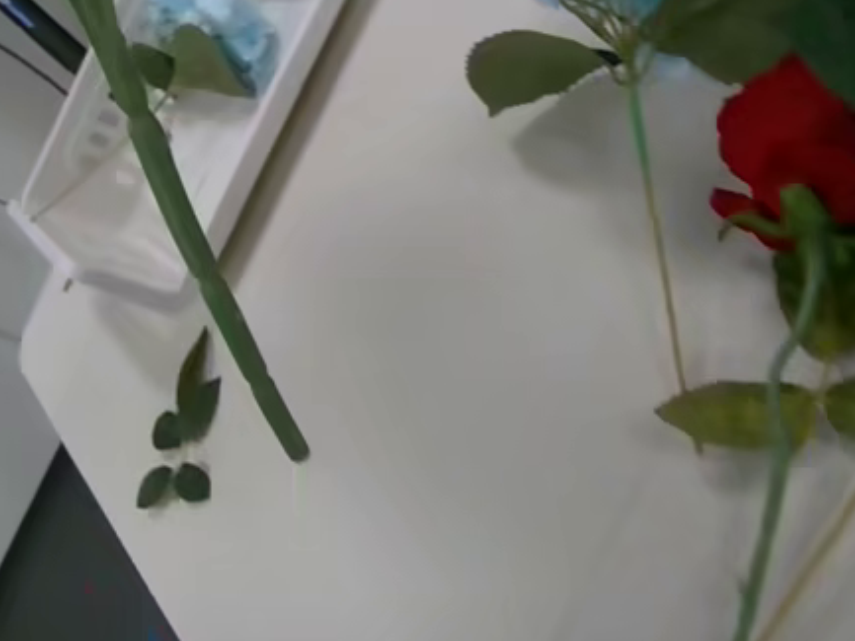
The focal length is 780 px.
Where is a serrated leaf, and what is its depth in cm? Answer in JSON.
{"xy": [733, 6], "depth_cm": 36.1}
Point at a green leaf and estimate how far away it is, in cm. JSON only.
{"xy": [512, 68], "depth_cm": 41.9}
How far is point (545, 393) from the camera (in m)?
0.402
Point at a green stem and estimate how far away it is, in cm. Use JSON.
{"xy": [812, 251], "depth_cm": 28.7}
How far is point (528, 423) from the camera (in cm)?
40.4
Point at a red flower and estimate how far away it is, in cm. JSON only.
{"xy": [786, 125], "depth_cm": 27.9}
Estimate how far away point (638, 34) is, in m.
0.362
